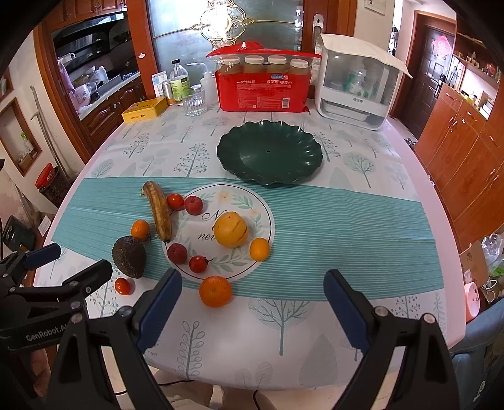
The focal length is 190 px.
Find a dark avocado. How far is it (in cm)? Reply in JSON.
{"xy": [129, 257], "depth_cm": 24.8}
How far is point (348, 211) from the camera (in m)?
0.35
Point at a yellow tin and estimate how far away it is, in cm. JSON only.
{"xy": [145, 109], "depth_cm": 56.3}
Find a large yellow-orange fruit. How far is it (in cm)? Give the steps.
Position in the image: (231, 229)
Endpoints: (222, 214), (238, 246)
Size in the image = √((238 - 222)² + (246 - 214)²) = 36 px
Physical size ≈ 5.5 cm
Depth = focal length × physical size / size in the image = 190 × 5.5 / 36 = 29.0 cm
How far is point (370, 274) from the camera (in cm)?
27.7
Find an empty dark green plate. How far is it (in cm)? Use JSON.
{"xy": [269, 152], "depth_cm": 43.5}
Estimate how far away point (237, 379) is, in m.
0.20
